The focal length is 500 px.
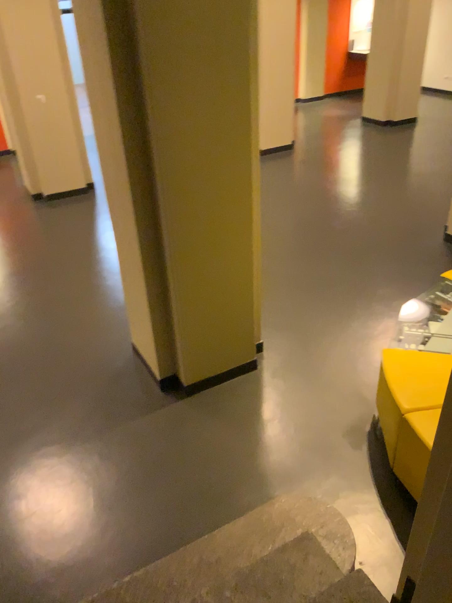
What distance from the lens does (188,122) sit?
8.18 feet

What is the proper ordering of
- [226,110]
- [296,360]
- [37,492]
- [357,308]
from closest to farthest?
[226,110]
[37,492]
[296,360]
[357,308]

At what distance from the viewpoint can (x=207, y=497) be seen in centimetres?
265

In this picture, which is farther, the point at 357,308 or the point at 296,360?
the point at 357,308

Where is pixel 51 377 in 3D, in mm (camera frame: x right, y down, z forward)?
(-1224, 579, 3553)

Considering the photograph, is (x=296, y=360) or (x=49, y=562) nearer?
(x=49, y=562)

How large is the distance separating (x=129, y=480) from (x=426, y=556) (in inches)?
74.5

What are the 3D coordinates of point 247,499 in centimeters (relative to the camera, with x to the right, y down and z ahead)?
(12, 106, 262)

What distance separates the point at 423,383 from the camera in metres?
2.54

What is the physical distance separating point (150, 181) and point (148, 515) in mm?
1736

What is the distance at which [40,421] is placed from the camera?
10.5 feet

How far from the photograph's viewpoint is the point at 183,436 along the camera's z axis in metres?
3.04

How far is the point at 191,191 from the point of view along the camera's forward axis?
2.67m

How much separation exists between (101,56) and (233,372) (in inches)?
82.2

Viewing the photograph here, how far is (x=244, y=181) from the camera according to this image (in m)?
2.82

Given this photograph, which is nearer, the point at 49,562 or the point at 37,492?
the point at 49,562

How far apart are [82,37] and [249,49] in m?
0.84

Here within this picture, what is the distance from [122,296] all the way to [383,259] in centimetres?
254

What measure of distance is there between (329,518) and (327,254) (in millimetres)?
2972

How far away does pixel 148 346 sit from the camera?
3281 mm

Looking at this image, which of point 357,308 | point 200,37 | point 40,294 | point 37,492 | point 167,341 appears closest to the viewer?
point 200,37

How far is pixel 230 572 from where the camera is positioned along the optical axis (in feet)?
6.87

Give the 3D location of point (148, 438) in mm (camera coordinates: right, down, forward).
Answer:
(-462, 863, 3031)
